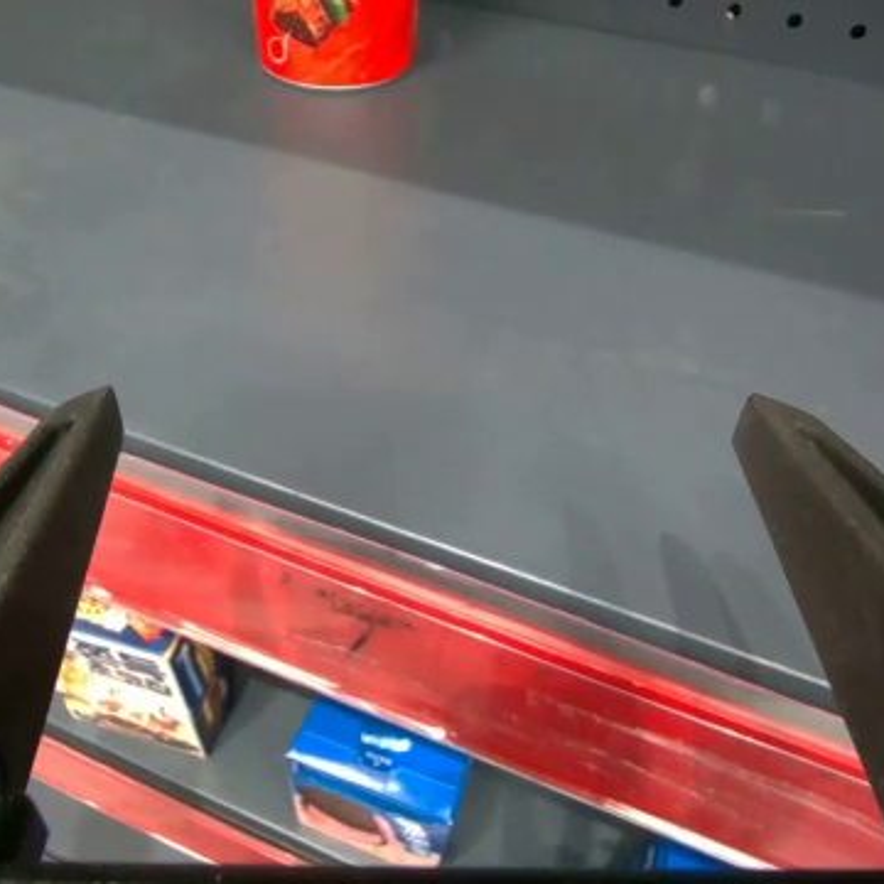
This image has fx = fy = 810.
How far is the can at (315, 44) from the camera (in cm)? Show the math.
Actual size ≈ 5.5 cm
Edges: (261, 44), (413, 44)
Apparent size = 413 − 261 = 152 px
Distance from the camera = focal length × actual size / apparent size = 810 × 5.5 / 152 = 29.3 cm
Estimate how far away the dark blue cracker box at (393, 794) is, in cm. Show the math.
Actual size ≈ 8.7 cm
Edges: (291, 751), (454, 820)
Apparent size = √((454 − 291)² + (820 − 751)²) = 177 px
Distance from the camera = focal length × actual size / apparent size = 810 × 8.7 / 177 = 39.8 cm
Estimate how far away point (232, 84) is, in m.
0.291
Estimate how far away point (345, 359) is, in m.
0.205
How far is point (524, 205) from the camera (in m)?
0.245
